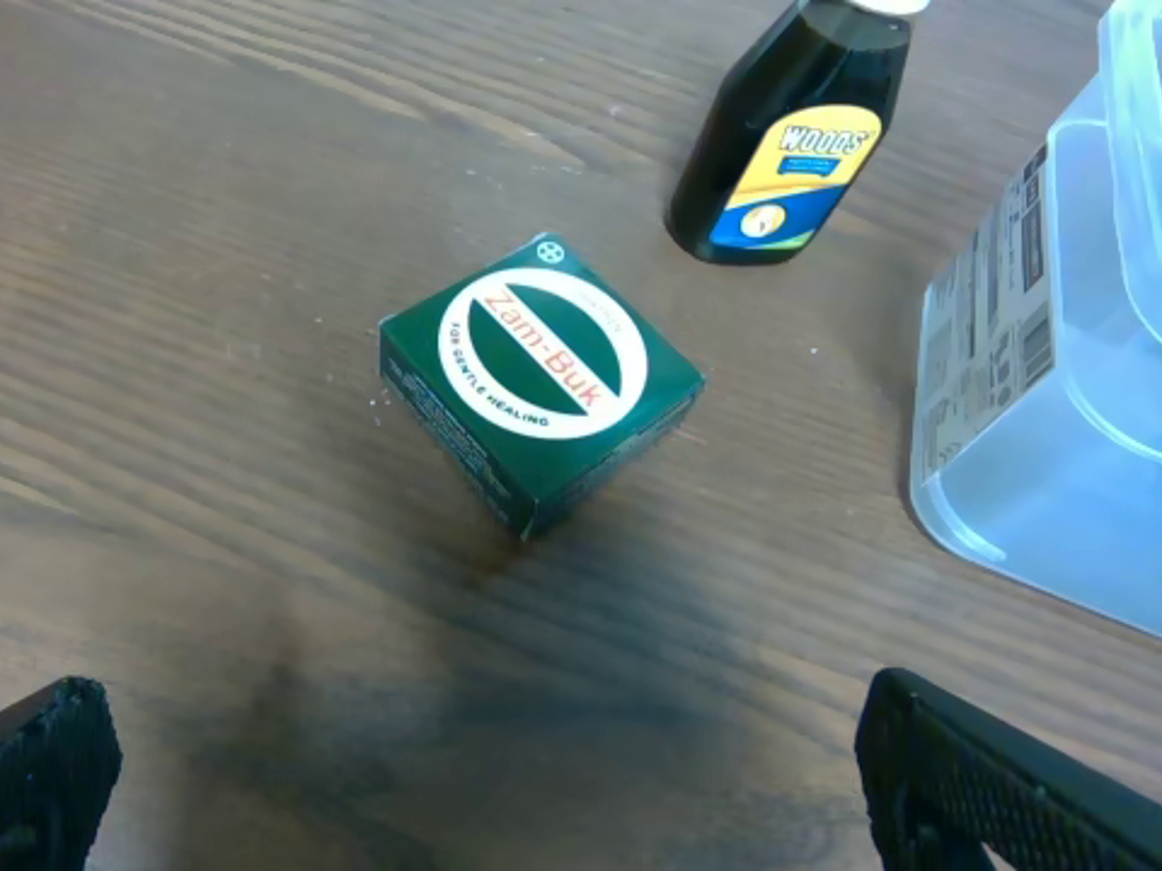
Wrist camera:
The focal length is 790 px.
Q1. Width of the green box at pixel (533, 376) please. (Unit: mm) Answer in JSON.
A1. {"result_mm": 65}

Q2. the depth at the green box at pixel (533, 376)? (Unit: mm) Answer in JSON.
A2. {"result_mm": 205}

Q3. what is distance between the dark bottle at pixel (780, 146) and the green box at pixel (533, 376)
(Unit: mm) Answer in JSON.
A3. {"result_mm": 104}

